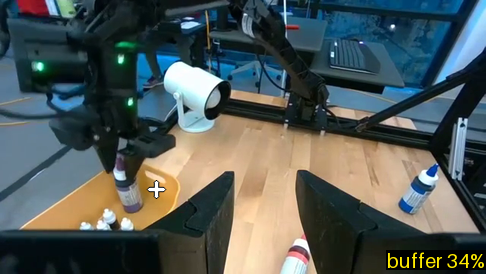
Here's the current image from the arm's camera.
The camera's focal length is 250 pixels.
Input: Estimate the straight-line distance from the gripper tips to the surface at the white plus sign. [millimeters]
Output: 409
